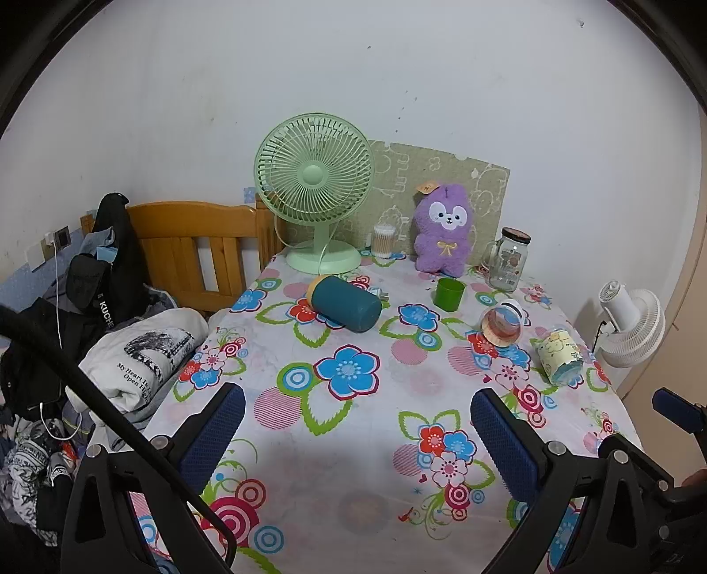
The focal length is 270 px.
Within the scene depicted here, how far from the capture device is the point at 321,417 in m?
0.286

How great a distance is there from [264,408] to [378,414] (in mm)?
133

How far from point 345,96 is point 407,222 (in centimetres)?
36.5

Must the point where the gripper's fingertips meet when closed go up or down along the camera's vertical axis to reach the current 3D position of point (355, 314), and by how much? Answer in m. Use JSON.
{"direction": "up", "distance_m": 0.025}

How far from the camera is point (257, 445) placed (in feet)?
0.804

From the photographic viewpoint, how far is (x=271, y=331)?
40.2 cm

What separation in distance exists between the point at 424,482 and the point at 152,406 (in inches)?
18.23

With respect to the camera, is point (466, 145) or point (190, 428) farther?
point (466, 145)

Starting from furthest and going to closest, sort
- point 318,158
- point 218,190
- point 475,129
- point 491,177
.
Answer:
point 218,190 → point 491,177 → point 475,129 → point 318,158

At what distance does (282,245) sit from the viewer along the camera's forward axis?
688 millimetres

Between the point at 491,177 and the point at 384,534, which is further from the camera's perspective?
the point at 491,177

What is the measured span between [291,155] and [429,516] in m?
0.537

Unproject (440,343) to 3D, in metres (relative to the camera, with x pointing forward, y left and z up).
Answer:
(0.409, -0.133, -0.055)

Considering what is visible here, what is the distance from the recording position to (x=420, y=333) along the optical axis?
42.5 centimetres

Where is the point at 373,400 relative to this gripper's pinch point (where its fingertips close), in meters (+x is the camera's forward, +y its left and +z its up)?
(0.181, -0.022, -0.076)

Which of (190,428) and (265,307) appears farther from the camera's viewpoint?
(265,307)

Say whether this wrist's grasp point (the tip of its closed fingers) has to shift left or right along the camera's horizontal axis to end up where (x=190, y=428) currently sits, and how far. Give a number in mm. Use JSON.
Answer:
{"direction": "left", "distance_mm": 55}

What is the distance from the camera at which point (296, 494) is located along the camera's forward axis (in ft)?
0.674

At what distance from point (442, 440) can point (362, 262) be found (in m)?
0.460

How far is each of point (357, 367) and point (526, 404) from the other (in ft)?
0.798

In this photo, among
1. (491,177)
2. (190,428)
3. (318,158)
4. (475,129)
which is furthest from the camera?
(491,177)

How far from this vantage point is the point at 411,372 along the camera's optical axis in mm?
354

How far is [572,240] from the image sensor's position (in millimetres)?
616

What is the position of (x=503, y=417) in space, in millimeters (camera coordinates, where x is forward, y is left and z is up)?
(83, -54, -40)

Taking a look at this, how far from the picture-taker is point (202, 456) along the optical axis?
69mm

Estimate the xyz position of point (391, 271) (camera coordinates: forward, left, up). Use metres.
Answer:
(0.614, -0.082, 0.084)

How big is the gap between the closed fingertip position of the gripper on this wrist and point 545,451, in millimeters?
92
